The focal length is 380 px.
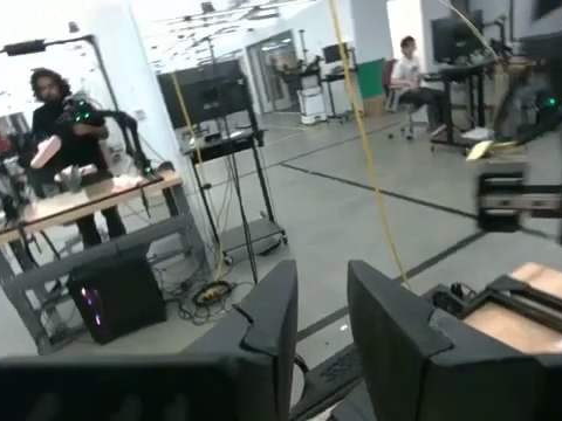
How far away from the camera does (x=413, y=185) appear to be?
386.2cm

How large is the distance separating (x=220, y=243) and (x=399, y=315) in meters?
3.268

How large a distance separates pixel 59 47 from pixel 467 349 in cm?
350.4

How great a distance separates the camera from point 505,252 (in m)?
2.521

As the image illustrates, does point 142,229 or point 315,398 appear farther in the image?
point 142,229

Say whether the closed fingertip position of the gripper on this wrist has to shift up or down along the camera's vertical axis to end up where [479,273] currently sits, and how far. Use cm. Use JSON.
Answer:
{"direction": "down", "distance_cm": 38.0}

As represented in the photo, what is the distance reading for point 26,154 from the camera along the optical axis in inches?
112.00

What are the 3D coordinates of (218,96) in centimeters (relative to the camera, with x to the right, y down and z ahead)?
(-43.3, -79.3, 265.2)

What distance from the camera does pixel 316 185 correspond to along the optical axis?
448.2 centimetres

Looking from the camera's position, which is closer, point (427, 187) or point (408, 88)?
point (427, 187)

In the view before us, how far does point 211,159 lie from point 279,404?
9.119 feet

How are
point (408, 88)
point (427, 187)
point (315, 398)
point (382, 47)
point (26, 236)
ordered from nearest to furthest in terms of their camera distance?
point (315, 398) → point (26, 236) → point (427, 187) → point (408, 88) → point (382, 47)

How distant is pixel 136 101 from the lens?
318.5cm

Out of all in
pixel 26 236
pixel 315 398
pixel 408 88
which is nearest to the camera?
pixel 315 398

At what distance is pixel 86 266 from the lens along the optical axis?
241.8 cm

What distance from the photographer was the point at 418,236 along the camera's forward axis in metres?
2.917

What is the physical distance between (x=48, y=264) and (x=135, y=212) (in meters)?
0.733

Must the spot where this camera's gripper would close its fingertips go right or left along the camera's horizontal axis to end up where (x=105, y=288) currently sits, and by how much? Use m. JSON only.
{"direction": "left", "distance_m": 1.118}

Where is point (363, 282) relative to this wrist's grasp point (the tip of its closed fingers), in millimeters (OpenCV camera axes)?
(7, -3, -20)

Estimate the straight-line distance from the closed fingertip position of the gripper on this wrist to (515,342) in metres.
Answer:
0.734

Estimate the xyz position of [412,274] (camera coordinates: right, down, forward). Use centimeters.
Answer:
(88.4, 42.8, 250.6)

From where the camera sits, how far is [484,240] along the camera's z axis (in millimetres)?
2690

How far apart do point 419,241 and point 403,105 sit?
2894mm

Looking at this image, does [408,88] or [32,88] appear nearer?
[32,88]

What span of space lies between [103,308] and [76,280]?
250 millimetres

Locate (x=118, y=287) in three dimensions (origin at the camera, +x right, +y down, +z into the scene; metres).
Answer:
(-1.034, 0.491, 2.434)

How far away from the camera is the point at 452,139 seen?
4544 millimetres
